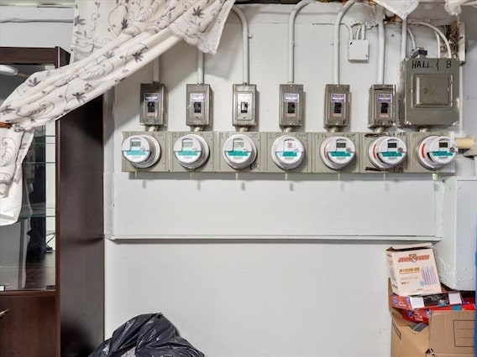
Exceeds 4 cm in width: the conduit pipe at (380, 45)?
no
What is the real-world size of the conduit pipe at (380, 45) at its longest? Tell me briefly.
About 36 cm, I think.
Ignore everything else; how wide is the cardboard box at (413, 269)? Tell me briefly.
23 cm, roughly.
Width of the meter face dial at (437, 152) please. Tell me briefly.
Best guess: 17 cm.
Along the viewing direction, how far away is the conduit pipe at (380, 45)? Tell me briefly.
Depth: 167 cm.
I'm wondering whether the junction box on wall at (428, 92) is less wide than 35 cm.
yes
